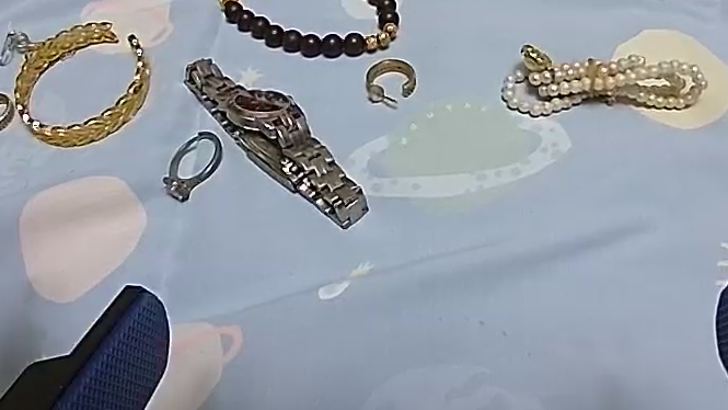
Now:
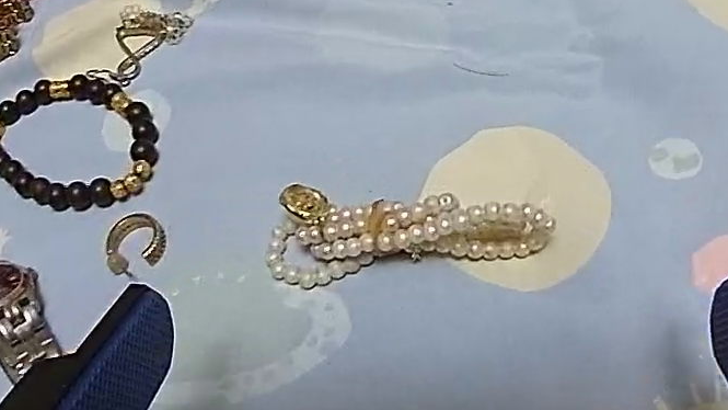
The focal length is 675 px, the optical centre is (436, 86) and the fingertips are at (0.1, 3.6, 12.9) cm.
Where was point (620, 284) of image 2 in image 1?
out of view
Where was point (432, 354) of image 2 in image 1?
[628, 161]
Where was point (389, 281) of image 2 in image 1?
[593, 116]
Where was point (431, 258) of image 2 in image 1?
[621, 102]
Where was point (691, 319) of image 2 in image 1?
out of view
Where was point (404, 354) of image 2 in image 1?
[609, 160]
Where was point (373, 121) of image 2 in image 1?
[570, 16]
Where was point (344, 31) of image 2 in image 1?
out of view
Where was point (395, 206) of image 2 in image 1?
[604, 62]
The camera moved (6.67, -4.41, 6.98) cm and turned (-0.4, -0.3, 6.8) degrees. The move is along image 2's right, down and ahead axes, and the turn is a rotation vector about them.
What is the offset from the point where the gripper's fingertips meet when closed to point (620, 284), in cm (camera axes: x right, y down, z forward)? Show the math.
Same point in image 1: out of view, so can't triangulate
Estimated depth: about 14.8 cm
Right of the camera: about 4.3 cm
Down from the camera: about 4.6 cm
Offset = (right, down, depth) - fingertips = (4.3, 4.6, 14.8) - (0.1, 3.6, 12.9) = (4.2, 1.0, 1.9) cm
Between the fingers? no
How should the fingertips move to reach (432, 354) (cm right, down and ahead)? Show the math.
Same point in image 1: (628, 161)
Lens distortion: large, but it has little effect on this depth
With the camera's turn undone = (628, 161) rotated by (0.4, 0.3, -6.8) degrees = (639, 133)
Shift in y = 133 - 354 = -221 px
Pixels from centre = 133 - 86 = 47 px
Depth = (focal length * move down - pixels from centre * move ahead) / shift = (675 * (-4.41) - 47 * 6.98) / (-221) = (-2976.75 - 328.06) / (-221) = -3304.81 / (-221) = 15.0 cm
Right of the camera: about -0.1 cm
Down from the camera: about 6.3 cm
Offset = (right, down, depth) - fingertips = (-0.1, 6.3, 15.0) - (0.1, 3.6, 12.9) = (-0.2, 2.7, 2.1) cm
Between the fingers? no
